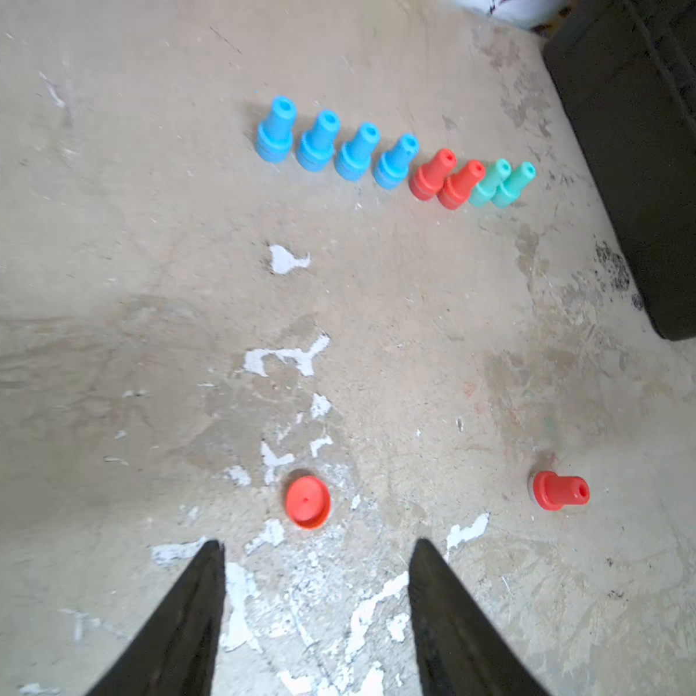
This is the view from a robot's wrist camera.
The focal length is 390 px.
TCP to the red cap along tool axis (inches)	4
